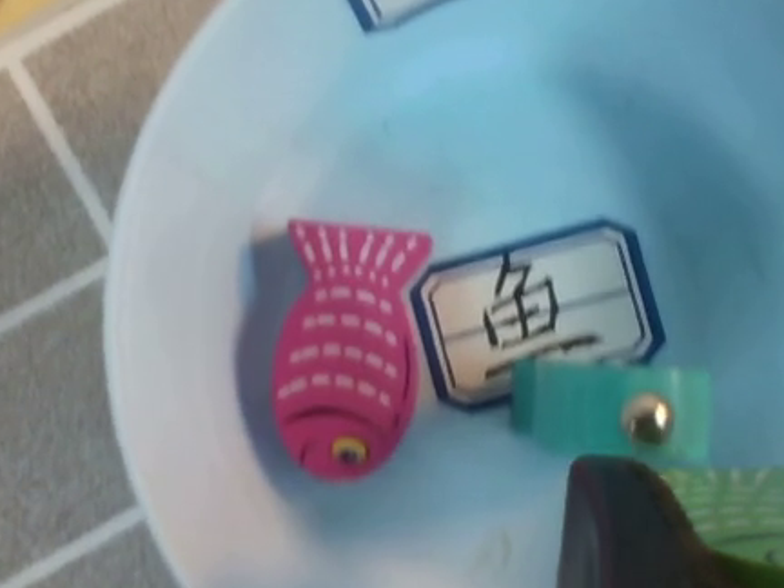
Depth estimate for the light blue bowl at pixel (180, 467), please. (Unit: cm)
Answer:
It's about 14.6 centimetres away.
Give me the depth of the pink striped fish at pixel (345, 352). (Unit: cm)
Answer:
It's roughly 16.8 centimetres from the lens.
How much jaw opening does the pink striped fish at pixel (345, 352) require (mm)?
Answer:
I'd put it at 22 millimetres.
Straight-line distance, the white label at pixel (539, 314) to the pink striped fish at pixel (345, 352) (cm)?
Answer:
Best guess: 3.4 centimetres.
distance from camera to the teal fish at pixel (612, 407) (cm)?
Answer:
Its depth is about 15.8 centimetres.
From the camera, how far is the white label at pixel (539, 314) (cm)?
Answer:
17.9 centimetres, roughly.
